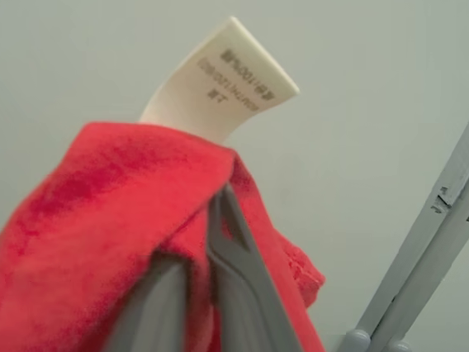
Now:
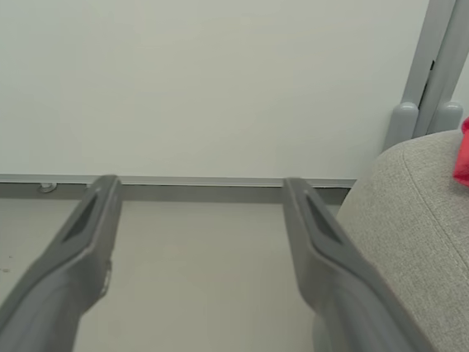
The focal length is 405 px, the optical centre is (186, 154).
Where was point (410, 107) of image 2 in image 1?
[364, 335]
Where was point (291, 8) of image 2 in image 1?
[275, 213]
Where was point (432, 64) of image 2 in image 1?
[393, 298]
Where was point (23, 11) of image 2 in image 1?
[26, 131]
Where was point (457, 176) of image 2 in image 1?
out of view
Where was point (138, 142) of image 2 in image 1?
hidden
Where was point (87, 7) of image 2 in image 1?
hidden
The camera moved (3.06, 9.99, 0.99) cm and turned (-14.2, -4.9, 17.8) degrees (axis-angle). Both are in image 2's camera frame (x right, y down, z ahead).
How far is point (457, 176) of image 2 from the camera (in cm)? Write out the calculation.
Same point in image 1: out of view, so can't triangulate
Estimated depth ≈ 31.1 cm
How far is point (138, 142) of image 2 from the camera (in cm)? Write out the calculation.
Same point in image 1: hidden, so can't triangulate
Estimated depth ≈ 73.5 cm
